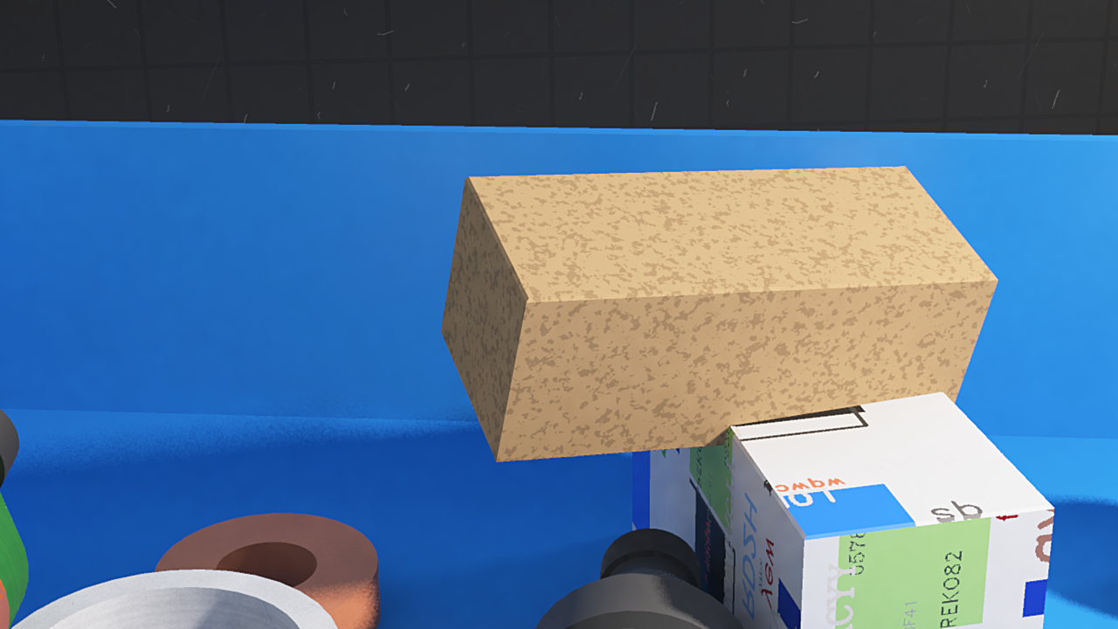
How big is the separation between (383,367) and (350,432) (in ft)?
0.092

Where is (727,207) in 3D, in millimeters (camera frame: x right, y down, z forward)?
(47, -30, 549)

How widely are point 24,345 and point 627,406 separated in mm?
323

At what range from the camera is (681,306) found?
0.512 metres

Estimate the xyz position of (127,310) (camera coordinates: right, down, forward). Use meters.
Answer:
(-0.166, -0.002, 0.748)

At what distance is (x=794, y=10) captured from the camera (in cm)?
110.9

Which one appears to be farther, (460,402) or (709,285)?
(460,402)

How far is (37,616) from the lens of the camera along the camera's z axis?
0.537 m

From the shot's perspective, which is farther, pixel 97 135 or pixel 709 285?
pixel 97 135

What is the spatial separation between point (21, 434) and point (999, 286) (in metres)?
0.374

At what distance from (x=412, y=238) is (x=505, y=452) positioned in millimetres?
215

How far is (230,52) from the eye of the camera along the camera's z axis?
3.606 feet

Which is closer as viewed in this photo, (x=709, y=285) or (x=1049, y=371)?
(x=709, y=285)

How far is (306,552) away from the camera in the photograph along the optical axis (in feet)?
2.060

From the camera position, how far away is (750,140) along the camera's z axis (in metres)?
0.699

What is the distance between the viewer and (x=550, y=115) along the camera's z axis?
1125 millimetres

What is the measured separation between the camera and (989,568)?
1.649ft

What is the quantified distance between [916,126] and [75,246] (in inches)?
22.34

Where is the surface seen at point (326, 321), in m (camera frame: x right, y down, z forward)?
(-0.089, 0.003, 0.742)

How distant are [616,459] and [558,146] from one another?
0.118 metres

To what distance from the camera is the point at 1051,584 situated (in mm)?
637
